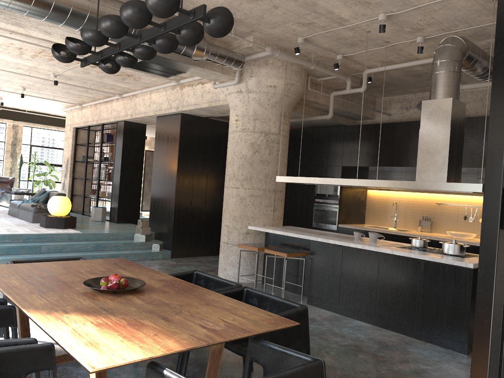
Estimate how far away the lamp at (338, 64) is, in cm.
695.9
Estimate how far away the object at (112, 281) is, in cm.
317.0
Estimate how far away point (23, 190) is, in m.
11.415
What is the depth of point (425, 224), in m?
8.623
